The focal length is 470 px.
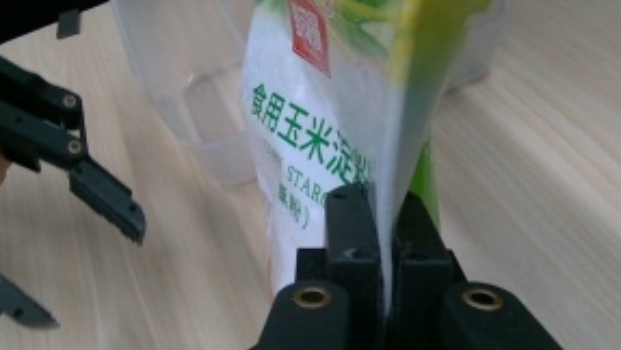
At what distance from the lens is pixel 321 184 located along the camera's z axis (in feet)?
0.410

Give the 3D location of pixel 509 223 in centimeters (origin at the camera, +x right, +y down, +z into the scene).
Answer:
(11.2, 2.7, 26.1)

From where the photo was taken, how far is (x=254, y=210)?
0.297 metres

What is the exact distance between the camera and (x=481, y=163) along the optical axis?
29.0cm

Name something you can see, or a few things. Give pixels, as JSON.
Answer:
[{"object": "starch bag", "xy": [351, 65]}]

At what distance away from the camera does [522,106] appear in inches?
12.34

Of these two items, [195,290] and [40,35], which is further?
[40,35]

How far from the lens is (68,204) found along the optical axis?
32.8 cm

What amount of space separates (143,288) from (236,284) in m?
0.057

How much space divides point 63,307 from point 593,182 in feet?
1.045

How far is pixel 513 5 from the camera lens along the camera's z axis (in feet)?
1.253

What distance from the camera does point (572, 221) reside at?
256 millimetres

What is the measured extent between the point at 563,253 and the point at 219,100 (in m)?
0.257

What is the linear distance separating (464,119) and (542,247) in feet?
0.336

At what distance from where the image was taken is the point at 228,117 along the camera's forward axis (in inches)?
13.90

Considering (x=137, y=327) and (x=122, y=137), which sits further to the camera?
(x=122, y=137)

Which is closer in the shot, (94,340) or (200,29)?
(94,340)

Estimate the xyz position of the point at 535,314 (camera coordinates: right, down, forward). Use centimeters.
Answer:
(11.2, 6.9, 22.8)
